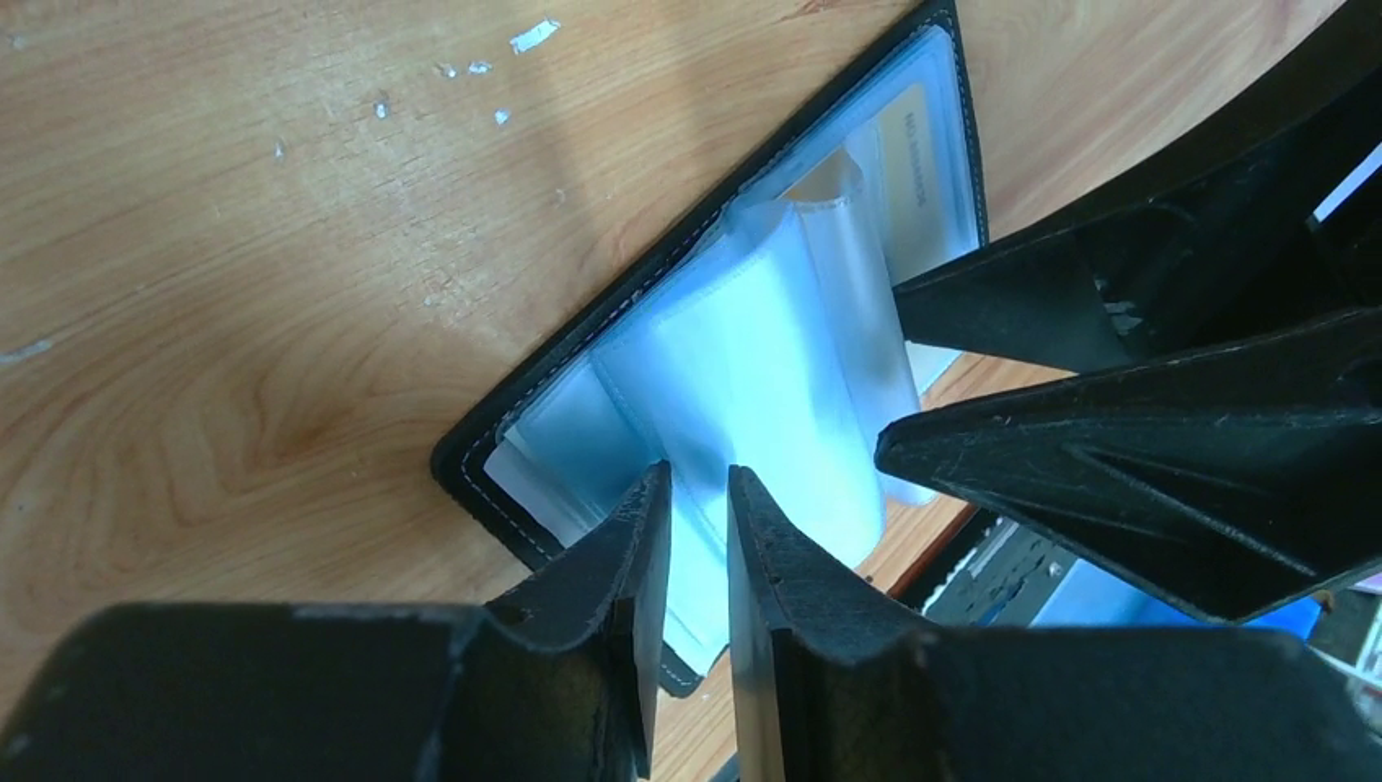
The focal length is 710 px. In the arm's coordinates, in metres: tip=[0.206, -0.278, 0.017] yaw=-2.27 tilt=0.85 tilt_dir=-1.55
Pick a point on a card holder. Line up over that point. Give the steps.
Card holder: at (735, 359)
Spot straight below the gripper: (693, 478)
Offset right in the picture ≈ 0.007 m
Offset up in the picture ≈ 0.026 m
Picture right, in the arm's axes = (cos(yaw), sin(yaw)) = (cos(-2.27), sin(-2.27)) = (-0.644, -0.765)
Picture up, in the arm's axes = (-sin(yaw), cos(yaw)) = (0.765, -0.644)
Move = offset right × picture right + offset up × picture up = 0.007 × (-0.644, -0.765) + 0.026 × (0.765, -0.644) = (0.015, -0.022) m
Goal = tip + move = (0.206, -0.278) + (0.015, -0.022) = (0.221, -0.300) m
Length of the move = √(0.015² + (-0.022)²) = 0.027 m
Already lined up (within 0.02 m)? 0.027 ≥ 0.02, so no
